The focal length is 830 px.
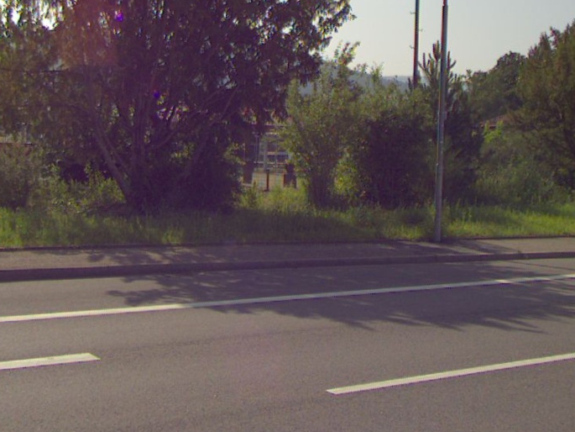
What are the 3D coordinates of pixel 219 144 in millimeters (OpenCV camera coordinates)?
(-1506, -1498, 17978)

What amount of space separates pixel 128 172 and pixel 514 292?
8.40 m

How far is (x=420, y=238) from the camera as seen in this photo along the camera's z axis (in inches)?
638

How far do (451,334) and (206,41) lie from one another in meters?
10.9

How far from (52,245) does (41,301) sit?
3.61m

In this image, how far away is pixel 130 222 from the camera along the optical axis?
14796 millimetres

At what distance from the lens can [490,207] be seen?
19.8 metres

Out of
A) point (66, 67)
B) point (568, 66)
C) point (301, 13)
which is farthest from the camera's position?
point (568, 66)

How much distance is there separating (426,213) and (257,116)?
4.28 m

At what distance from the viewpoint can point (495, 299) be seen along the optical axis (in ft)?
33.4

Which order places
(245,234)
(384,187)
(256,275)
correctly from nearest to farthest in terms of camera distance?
(256,275)
(245,234)
(384,187)

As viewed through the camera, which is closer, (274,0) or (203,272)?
(203,272)

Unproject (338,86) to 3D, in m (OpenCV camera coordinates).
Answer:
(1.09, -2.76, 18.39)

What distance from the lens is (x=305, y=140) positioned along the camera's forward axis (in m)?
20.3

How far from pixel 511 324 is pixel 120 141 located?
11529mm

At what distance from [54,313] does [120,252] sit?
4.19 metres

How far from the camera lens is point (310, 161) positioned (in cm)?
1947

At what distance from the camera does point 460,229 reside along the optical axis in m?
17.4

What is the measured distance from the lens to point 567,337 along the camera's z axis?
8018 mm

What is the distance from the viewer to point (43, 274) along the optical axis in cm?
1113

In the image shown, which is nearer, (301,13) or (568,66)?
(301,13)

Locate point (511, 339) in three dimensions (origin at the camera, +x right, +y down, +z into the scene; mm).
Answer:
(2006, 1073, 7856)

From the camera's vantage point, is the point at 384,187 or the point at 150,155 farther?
the point at 384,187
